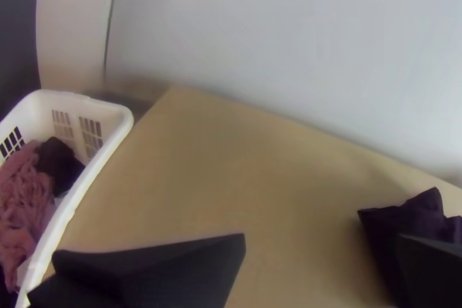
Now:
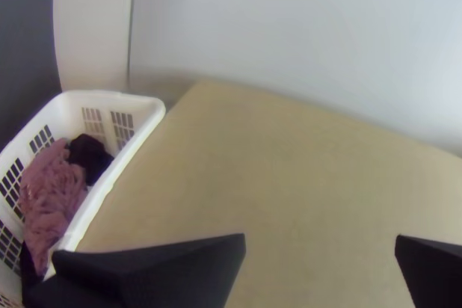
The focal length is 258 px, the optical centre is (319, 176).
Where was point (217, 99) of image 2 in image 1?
[189, 110]
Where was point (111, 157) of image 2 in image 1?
[81, 165]
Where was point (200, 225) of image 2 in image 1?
hidden
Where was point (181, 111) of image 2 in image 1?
[152, 120]
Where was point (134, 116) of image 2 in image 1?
[103, 125]
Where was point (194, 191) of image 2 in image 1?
[159, 221]
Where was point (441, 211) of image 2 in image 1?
hidden
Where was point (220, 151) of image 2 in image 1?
[189, 174]
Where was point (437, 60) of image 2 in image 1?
[429, 79]
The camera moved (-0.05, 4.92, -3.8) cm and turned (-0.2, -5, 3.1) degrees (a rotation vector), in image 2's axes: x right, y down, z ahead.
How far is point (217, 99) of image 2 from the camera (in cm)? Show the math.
In image 1: (189, 110)
Lens distortion: too large to triangulate
Estimated depth ≈ 53.0 cm
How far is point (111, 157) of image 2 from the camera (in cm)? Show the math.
In image 1: (81, 165)
Lens distortion: too large to triangulate
Estimated depth ≈ 50.3 cm
